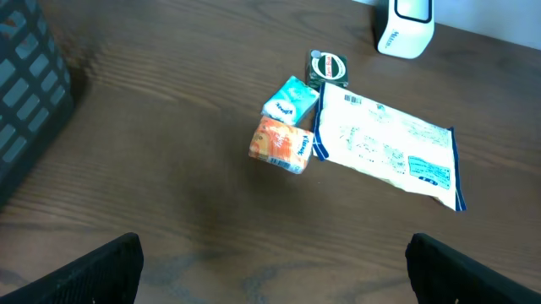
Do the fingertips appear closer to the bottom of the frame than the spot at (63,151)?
Yes.

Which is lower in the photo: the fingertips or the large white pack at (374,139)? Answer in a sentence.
In the photo, the fingertips appear lower than the large white pack at (374,139).

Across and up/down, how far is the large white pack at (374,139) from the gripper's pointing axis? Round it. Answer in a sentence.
It's 13 centimetres right and 7 centimetres down.

